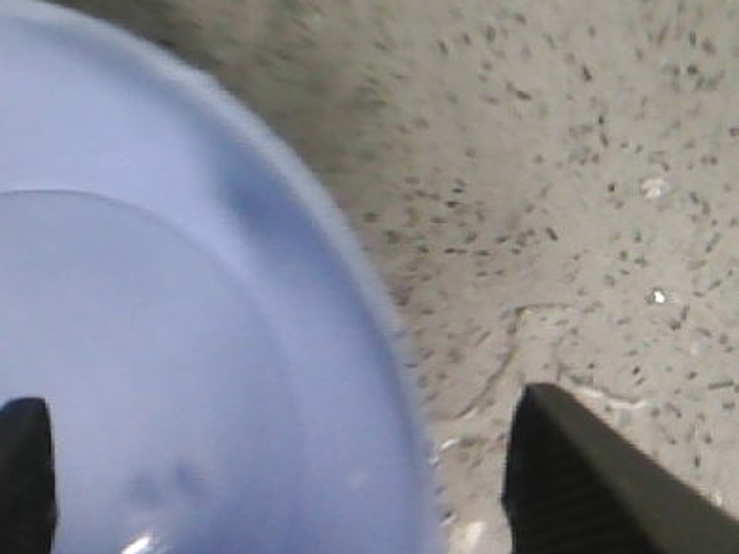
1. Which of the two, point x=61, y=27 or point x=163, y=479, is further from the camera?
Point x=163, y=479 sits farther back.
2. Distance of point x=4, y=411 from the lens in centimeters?
10.6 centimetres from the camera.
3. What distance is point x=645, y=503 from the camera at in centimeters?
Approximately 8.9 centimetres.
4. Estimate how far from the lens point x=271, y=500 is. (in centimeters)
About 18.1 centimetres.
5. Depth of point x=284, y=513 from the viewer in centimeters?
Roughly 18.0 centimetres.
6. Measure how far point x=84, y=318 and point x=4, y=411 are from each other. (in centimeters)
Around 8.0 centimetres.
7. If I'm looking through this camera, how far away is point x=84, y=318 in centimeters?
Somewhere near 18.5 centimetres.
8. How far from point x=163, y=479 is point x=271, y=500 in centimeters?
It comes to 2.2 centimetres.
